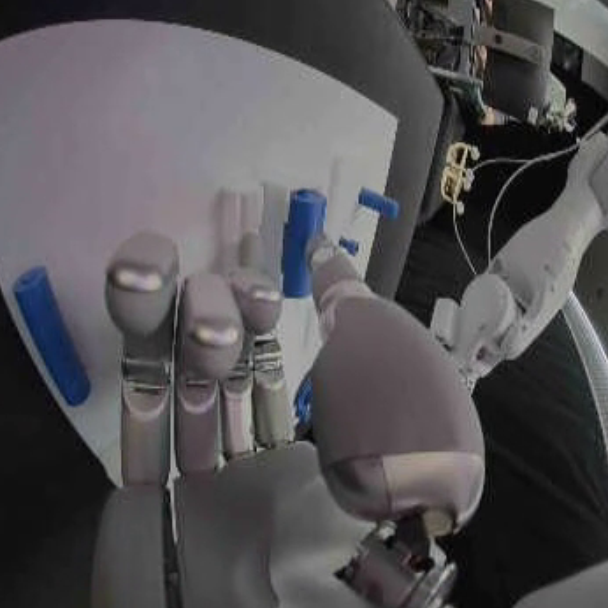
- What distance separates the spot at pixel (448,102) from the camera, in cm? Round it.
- Somewhere near 104 cm.
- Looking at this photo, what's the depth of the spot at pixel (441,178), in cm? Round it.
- Maybe 131 cm.
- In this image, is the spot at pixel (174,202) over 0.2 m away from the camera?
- no
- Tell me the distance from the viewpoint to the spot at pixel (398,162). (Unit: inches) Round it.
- 13 in, roughly.
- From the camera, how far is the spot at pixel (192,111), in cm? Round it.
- It's about 9 cm away.
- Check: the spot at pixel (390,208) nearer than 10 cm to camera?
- no
